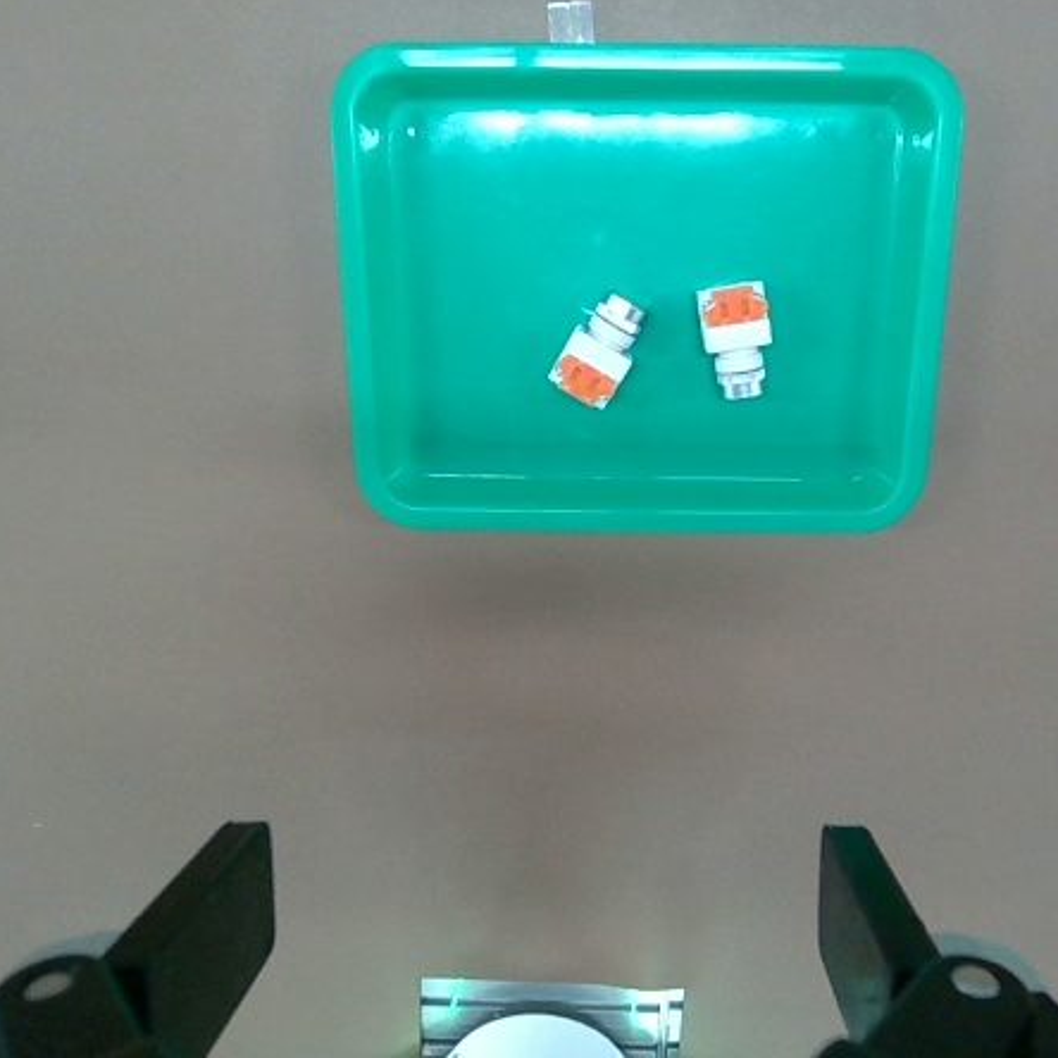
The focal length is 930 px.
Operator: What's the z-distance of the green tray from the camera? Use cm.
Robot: 51.8 centimeters.
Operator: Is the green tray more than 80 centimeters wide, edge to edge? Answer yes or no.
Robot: No.
